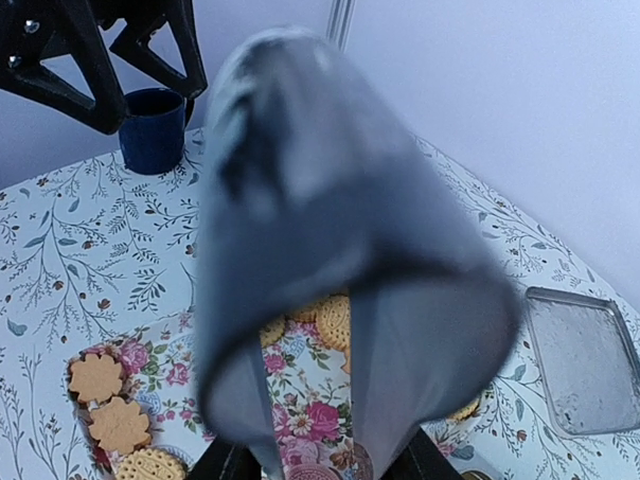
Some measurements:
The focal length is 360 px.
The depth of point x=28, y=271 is 0.28m.
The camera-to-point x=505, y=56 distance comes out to 0.45m.
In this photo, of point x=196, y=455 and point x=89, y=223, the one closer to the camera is point x=196, y=455.
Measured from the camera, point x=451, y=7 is 0.47m away.
